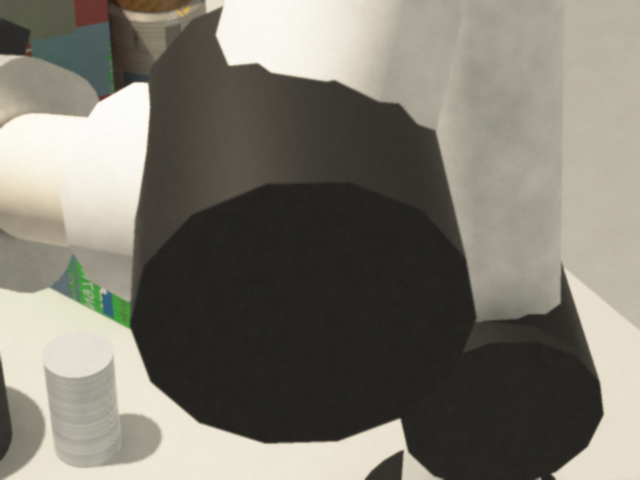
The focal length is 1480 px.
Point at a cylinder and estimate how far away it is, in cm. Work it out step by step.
Location: (82, 398)
Endpoints: (74, 331), (91, 467)
Span in the image = sqrt((91 - 74)**2 + (467 - 331)**2) = 137 px
Actual span ~ 8.7 cm
Distance = focal length * actual span / span in the image = 1480 * 8.7 / 137 = 94.0 cm
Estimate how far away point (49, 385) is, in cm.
88.9
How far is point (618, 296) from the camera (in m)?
2.324
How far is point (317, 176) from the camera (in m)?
0.401
